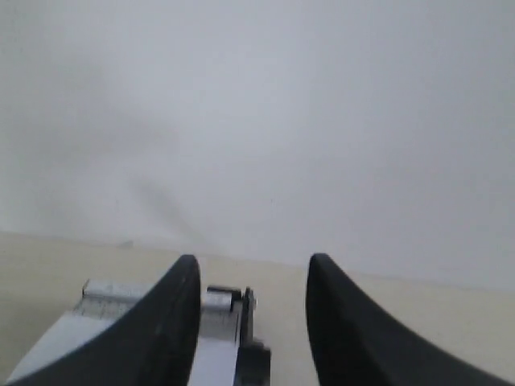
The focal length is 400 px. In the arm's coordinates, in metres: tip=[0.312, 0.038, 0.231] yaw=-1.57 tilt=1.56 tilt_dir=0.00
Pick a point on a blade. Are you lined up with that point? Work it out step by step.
Blade: at (253, 354)
Going straight down, the gripper lands: below the picture
Gap right in the picture ≈ 0.009 m
Gap up in the picture ≈ 0.077 m
Picture right, in the arm's axes = (cos(yaw), sin(yaw)) = (cos(-1.57), sin(-1.57)) = (0.001, -1.000)
Picture up, in the arm's axes = (-sin(yaw), cos(yaw)) = (1.000, 0.001)
Move = gap right * picture right + gap up * picture up = 0.009 * (0.001, -1.000) + 0.077 * (1.000, 0.001) = (0.077, -0.009) m
Target = tip + move = (0.312, 0.038) + (0.077, -0.009) = (0.389, 0.029) m
Length of the move = sqrt(0.077^2 + (-0.009)^2) = 0.078 m
Lined up (within 0.02 m)? 0.078 >= 0.02, so no
